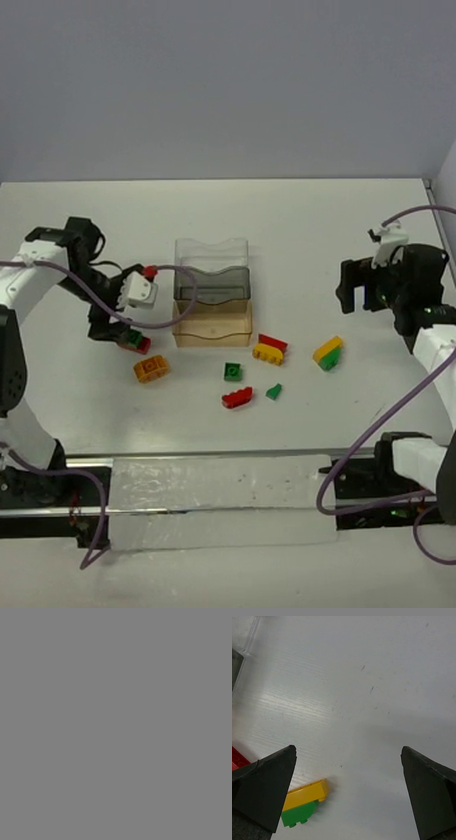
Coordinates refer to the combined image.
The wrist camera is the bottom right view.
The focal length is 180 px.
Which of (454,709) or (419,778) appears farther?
(454,709)

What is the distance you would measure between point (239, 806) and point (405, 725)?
0.232 m

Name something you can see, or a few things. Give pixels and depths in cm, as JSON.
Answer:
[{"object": "yellow-and-green lego", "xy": [301, 803], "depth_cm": 24.2}]

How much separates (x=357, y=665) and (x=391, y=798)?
0.204 metres

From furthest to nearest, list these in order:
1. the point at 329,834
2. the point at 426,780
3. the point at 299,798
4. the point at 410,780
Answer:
the point at 329,834, the point at 299,798, the point at 410,780, the point at 426,780

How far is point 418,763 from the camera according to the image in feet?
0.349

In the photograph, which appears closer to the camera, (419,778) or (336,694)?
(419,778)

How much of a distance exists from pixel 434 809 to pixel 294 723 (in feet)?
0.777

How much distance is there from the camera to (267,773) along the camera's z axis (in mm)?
106

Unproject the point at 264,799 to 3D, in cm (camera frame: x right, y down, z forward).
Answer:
(-4.3, 4.0, 10.3)

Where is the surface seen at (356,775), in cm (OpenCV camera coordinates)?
(1.8, 6.9, 26.8)

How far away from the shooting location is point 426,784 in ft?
0.310

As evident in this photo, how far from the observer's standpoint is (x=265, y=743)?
286 millimetres

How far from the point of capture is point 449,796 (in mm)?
71

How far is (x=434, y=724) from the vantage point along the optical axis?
0.858 ft

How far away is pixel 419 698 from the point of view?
267mm

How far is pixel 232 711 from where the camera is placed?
0.297m

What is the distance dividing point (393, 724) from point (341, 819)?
6.20 inches
